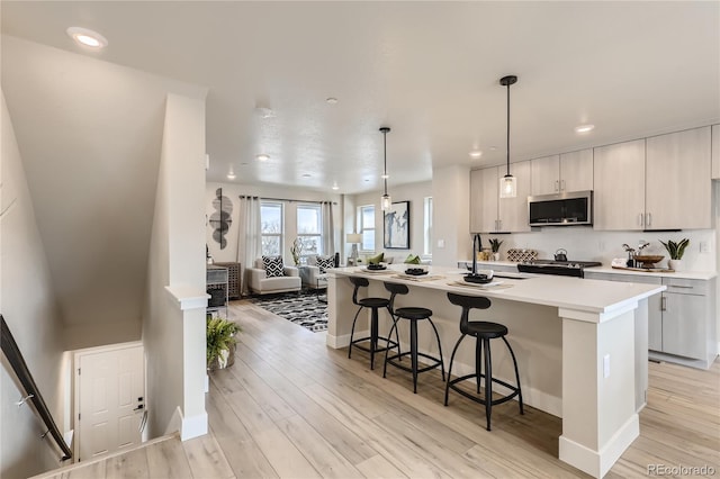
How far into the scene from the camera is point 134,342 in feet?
15.8

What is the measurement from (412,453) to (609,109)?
11.2ft

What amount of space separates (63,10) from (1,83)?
998 mm

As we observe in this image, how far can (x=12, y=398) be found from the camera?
2264mm

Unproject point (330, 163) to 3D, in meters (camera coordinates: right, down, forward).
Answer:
(-0.48, -1.22, 5.47)

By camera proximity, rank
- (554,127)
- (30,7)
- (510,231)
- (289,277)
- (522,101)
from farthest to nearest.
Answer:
(289,277) → (510,231) → (554,127) → (522,101) → (30,7)

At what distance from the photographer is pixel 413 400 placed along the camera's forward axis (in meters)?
2.73

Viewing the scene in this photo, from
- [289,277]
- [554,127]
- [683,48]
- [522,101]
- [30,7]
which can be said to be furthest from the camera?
[289,277]

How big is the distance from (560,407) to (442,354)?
1061mm

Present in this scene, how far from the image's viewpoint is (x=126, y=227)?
12.1 ft

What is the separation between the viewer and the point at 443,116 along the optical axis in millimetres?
3377

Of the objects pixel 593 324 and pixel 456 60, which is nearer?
pixel 593 324

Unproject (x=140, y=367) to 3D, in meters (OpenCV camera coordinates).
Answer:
(-2.99, 1.74, 4.62)

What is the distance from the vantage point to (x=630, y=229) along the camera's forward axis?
4199mm

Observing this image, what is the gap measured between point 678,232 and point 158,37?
5477 millimetres

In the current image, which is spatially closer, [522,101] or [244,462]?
[244,462]

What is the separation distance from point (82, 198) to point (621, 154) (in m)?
6.00

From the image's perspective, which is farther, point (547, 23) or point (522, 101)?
point (522, 101)

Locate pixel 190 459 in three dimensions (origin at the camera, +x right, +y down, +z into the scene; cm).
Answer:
(-102, 133, 205)

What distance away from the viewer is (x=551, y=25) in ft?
6.31

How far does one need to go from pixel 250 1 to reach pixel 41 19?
1.19m

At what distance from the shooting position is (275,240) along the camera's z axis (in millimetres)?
8461

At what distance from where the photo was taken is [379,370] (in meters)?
3.35
